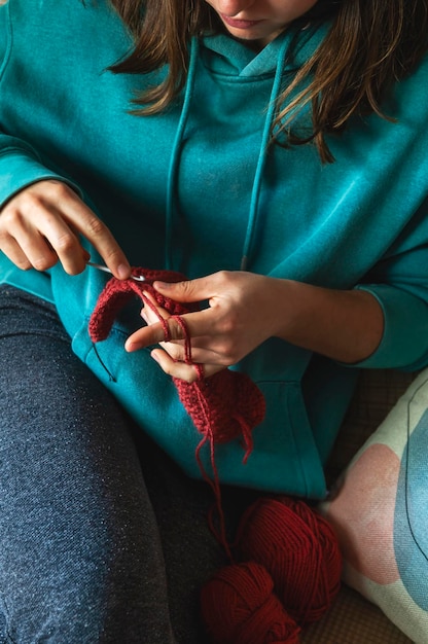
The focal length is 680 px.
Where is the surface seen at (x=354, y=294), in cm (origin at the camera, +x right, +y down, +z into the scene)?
(18, -4, 88)

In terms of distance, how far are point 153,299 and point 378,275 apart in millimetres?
392

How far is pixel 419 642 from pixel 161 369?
0.47 m

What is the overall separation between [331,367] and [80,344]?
37 cm

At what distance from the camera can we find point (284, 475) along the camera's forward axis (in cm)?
93

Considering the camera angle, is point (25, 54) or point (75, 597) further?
point (25, 54)

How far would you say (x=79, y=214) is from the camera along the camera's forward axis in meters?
0.71

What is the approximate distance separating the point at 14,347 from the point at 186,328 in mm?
334

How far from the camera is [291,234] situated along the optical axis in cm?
88

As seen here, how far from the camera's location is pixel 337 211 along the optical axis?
845 millimetres

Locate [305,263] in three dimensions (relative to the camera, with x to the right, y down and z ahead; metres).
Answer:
(0.12, -0.07, 0.86)

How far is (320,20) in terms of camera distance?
0.78 meters

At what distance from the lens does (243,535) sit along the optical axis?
936mm

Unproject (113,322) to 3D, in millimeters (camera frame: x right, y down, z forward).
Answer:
(-124, 1, 842)

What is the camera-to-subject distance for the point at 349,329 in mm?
861

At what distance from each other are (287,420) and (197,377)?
0.85ft

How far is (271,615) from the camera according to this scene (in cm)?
83

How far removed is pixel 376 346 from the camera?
0.89 meters

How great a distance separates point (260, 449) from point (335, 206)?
34 centimetres

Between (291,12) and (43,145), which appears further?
(43,145)
